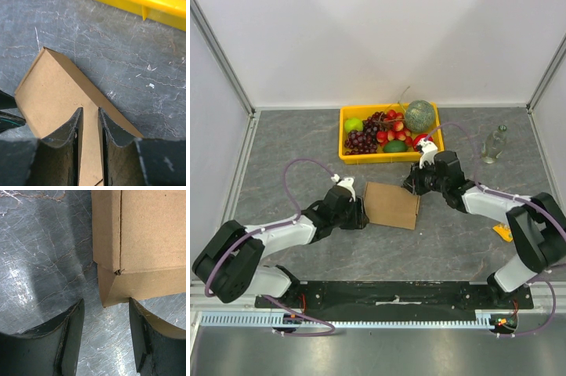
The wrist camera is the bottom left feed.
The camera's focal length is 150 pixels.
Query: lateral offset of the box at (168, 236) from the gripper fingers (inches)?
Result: 1.8 inches to the right
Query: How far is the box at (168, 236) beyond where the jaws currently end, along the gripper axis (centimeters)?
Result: roughly 1.5 centimeters
